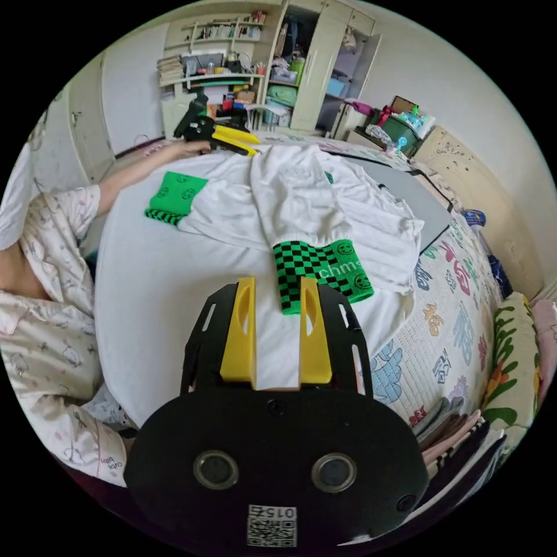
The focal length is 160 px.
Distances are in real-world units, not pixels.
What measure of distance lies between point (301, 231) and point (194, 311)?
22.8 centimetres

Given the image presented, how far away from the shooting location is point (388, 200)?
485 mm

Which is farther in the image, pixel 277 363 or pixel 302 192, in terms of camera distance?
pixel 302 192

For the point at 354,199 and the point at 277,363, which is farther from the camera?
the point at 354,199

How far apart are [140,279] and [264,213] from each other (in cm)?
26.3

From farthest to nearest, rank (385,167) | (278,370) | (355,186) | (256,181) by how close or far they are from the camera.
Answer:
(385,167) > (355,186) > (256,181) > (278,370)

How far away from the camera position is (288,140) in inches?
27.76

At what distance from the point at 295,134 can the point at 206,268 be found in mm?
1080

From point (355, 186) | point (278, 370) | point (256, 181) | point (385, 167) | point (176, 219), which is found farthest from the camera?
point (385, 167)

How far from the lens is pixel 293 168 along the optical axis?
17.53 inches

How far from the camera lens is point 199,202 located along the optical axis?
29.0cm

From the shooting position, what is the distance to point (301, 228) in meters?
0.302

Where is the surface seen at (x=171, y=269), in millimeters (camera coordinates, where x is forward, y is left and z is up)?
(242, 180, 19)

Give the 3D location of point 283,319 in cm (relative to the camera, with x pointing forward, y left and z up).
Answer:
(23.6, -0.8, -5.6)

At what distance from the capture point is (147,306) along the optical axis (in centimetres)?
20.9

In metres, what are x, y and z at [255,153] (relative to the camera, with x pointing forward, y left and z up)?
(0.447, 0.076, 0.426)

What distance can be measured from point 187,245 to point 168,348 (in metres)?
0.178

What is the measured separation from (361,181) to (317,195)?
1.026 ft

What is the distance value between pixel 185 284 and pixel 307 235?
0.739 feet

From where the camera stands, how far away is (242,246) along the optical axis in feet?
0.922

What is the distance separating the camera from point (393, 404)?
203 mm

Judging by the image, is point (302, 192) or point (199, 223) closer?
point (199, 223)

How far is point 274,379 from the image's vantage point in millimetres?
204
